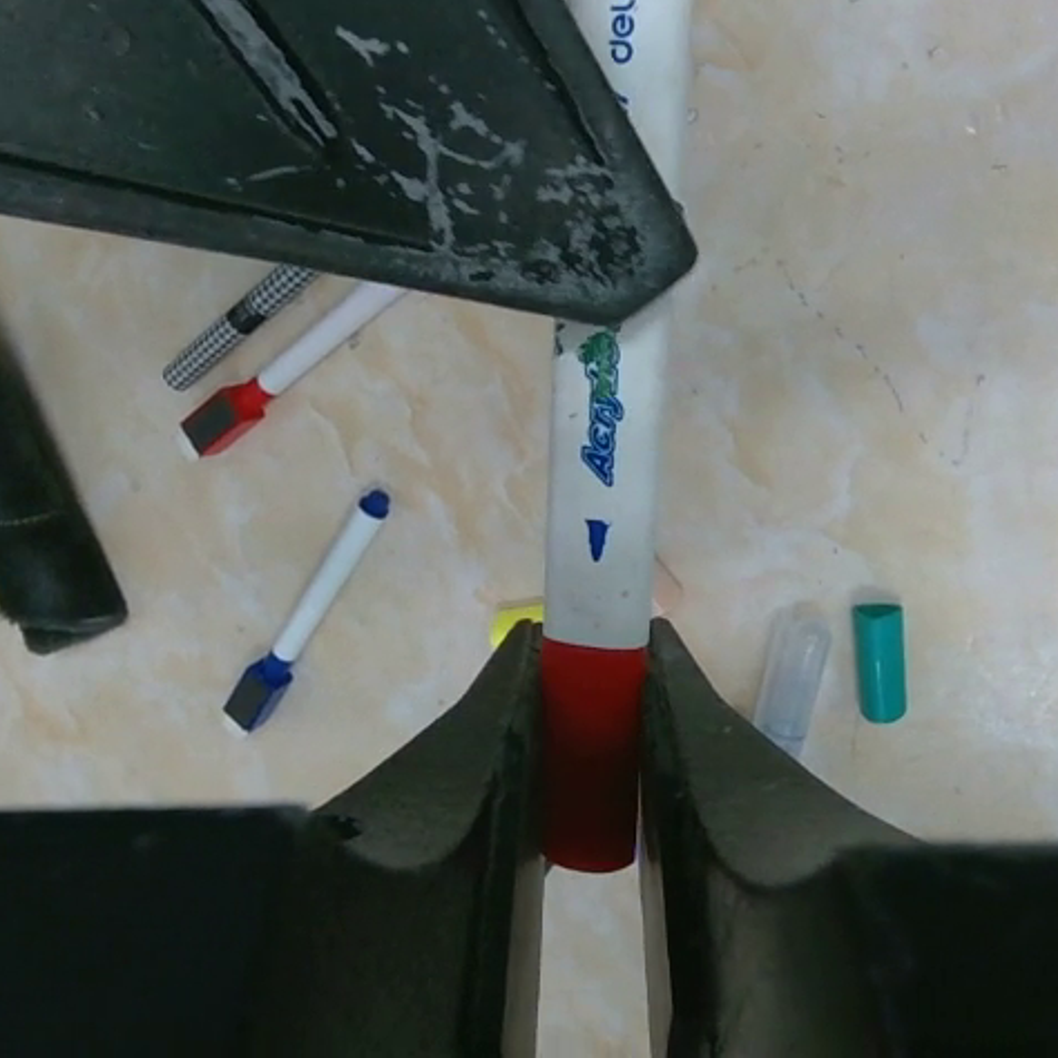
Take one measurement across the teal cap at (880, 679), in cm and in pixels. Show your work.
Actual span ≈ 3.2 cm
Edge pixels: (877, 603), (882, 721)
Apparent span = √((882 − 877)² + (721 − 603)²) = 118 px
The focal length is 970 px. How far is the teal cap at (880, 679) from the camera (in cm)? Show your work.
Distance = focal length × actual span ÷ apparent span = 970 × 3.2 ÷ 118 = 26.3 cm
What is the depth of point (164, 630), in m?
0.353
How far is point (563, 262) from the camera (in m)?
0.093
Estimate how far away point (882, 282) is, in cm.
23.6
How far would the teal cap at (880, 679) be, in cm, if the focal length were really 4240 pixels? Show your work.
Distance = focal length × actual span ÷ apparent span = 4240 × 3.2 ÷ 118 = 115.0 cm
